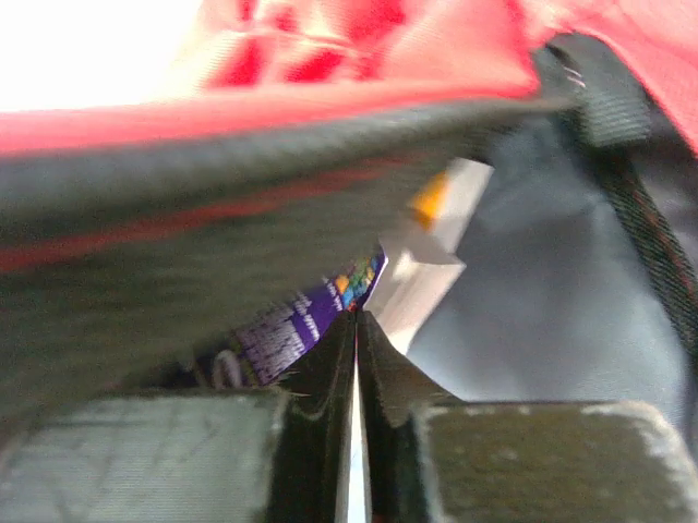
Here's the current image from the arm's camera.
- Which of point column 133, row 411 and point column 644, row 252 is the camera farther from?
- Point column 644, row 252.
- Depth estimate for point column 616, row 35, please. Report lengths in cm. Round it.
- 15cm.
- Please report the distance between the lens and point column 603, row 295. Report lengths in cm. Round it.
- 15cm.
- please estimate depth for point column 552, row 357
Report lengths in cm. Round it.
- 17cm.
- How far away does point column 670, row 244 sit from the point where this was shot? Report lengths in cm. Round it.
- 14cm.
